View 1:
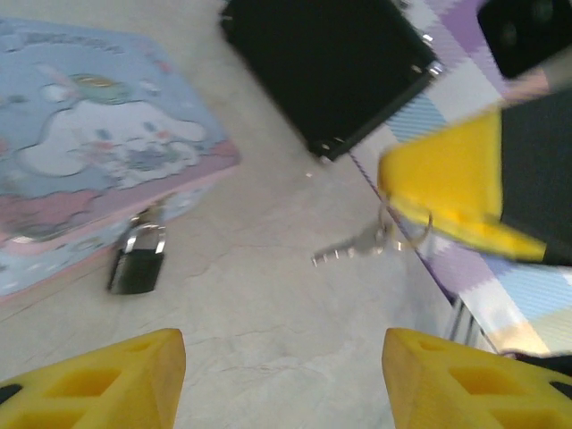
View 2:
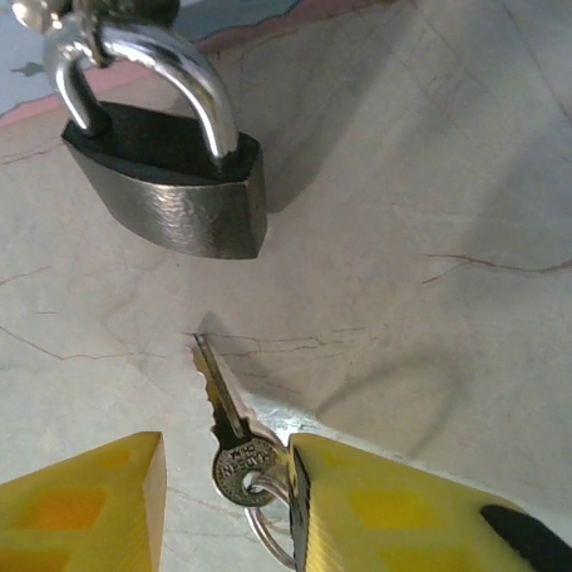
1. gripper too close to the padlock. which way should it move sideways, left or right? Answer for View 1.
Right.
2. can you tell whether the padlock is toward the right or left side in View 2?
Left.
